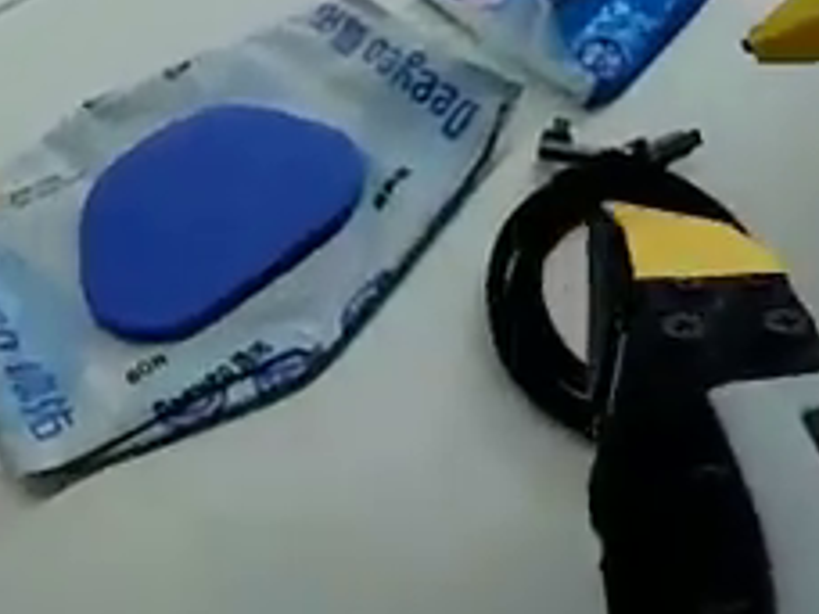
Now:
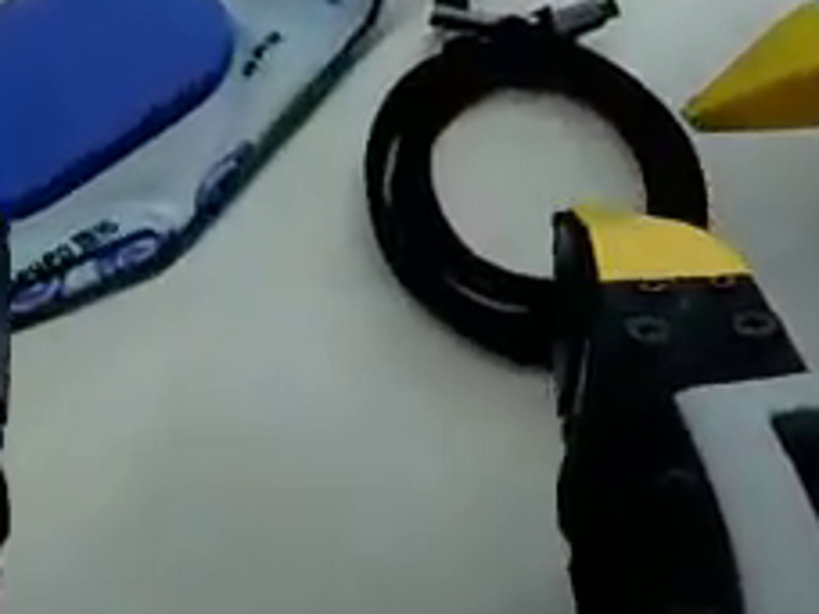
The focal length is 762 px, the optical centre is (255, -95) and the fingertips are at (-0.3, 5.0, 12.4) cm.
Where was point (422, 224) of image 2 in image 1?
[533, 332]
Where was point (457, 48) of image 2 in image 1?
[564, 178]
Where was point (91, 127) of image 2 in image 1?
[241, 257]
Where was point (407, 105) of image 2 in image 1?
[521, 230]
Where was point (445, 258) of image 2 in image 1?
[555, 363]
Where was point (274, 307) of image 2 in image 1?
[402, 410]
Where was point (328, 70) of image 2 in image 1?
[452, 201]
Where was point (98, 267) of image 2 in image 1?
[256, 383]
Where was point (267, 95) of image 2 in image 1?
[398, 226]
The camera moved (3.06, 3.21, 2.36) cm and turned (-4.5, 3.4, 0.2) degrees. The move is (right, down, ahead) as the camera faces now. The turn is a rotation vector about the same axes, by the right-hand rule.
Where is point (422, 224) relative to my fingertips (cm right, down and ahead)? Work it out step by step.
Same point in image 1: (533, 332)
Lens distortion: too large to triangulate
Depth: about 18.6 cm
Right of the camera: about 4.4 cm
Down from the camera: about 8.4 cm
Offset = (right, down, depth) - fingertips = (4.4, 8.4, 18.6) - (-0.3, 5.0, 12.4) = (4.7, 3.4, 6.2) cm
Between the fingers? no
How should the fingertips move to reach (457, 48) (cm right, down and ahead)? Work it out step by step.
Same point in image 1: (564, 178)
Lens distortion: too large to triangulate
Depth: about 23.0 cm
Right of the camera: about 6.4 cm
Down from the camera: about 4.5 cm
Offset = (right, down, depth) - fingertips = (6.4, 4.5, 23.0) - (-0.3, 5.0, 12.4) = (6.7, -0.5, 10.6) cm
Between the fingers? no
